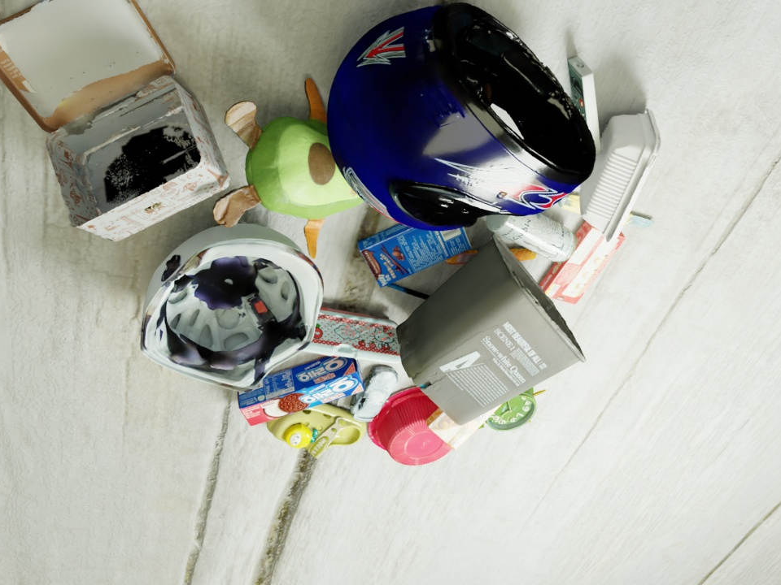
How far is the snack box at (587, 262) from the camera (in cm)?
124.9
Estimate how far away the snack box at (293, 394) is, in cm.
126.0
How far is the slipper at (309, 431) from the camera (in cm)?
133.1
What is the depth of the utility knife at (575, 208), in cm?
120.0
